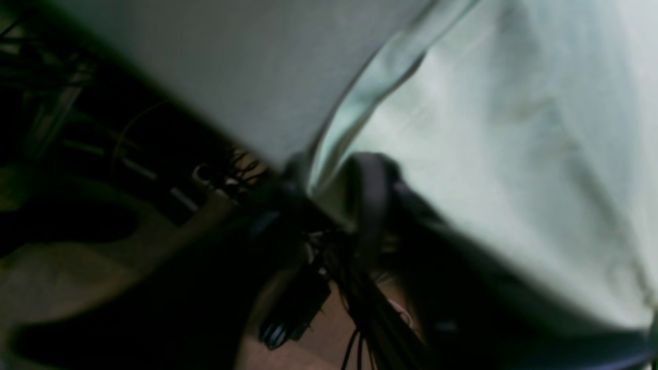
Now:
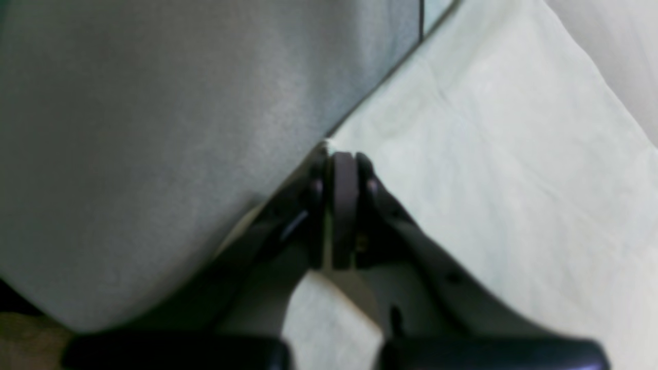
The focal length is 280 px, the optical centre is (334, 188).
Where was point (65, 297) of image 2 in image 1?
[233, 102]
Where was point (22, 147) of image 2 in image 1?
out of view
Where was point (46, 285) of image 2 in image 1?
[216, 88]
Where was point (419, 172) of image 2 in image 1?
[567, 13]
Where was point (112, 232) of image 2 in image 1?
[275, 41]
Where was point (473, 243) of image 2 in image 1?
[612, 101]
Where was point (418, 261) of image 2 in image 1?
on the gripper
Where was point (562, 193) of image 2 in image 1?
out of view
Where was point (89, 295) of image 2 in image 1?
[254, 104]
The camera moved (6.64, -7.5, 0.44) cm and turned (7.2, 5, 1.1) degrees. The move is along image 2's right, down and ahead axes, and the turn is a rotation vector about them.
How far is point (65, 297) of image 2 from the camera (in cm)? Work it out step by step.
In image 1: (233, 102)
Lens distortion: small
With the camera's turn undone = (233, 102) rotated by (-7.2, -5, -1.1) degrees = (207, 139)
Disparity in y = 139 - 297 = -158 px
Pixels from centre = 139 - 188 = -49 px
Depth = (focal length * move down - pixels from centre * move ahead) / disparity = (280 * (-7.5) - (-49) * 0.44) / (-158) = (-2100 - (-21.56)) / (-158) = -2078.44 / (-158) = 13.2 cm
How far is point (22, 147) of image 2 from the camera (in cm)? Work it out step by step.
In image 1: out of view, so can't triangulate
Depth ~ 12.5 cm
